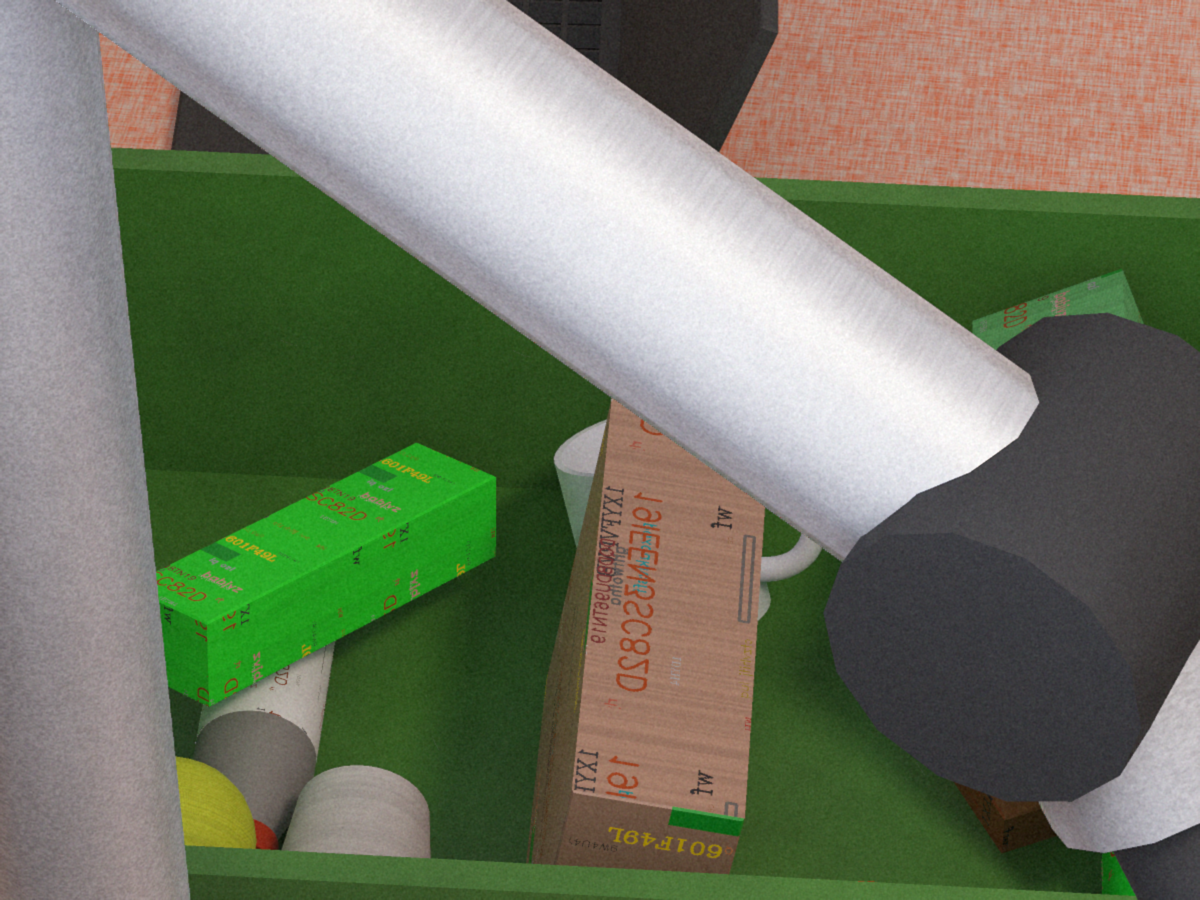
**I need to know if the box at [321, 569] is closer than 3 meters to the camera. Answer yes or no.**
Yes.

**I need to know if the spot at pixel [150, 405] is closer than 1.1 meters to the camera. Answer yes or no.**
No.

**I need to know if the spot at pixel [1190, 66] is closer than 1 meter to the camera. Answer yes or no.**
No.

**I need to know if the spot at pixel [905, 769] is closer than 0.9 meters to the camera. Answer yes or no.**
No.

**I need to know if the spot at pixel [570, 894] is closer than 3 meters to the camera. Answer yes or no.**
Yes.

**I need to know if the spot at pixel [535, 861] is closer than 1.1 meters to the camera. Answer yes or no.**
No.

